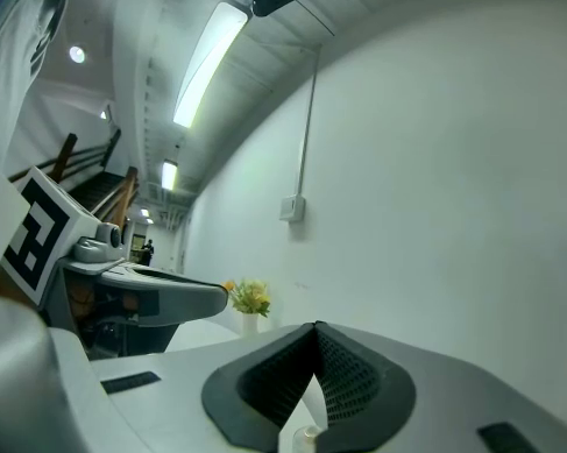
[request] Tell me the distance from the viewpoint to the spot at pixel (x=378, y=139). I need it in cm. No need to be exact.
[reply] ~42 cm
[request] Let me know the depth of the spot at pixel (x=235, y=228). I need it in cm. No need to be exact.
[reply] ~114 cm
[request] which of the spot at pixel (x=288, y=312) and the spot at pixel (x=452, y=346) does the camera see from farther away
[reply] The spot at pixel (x=288, y=312)
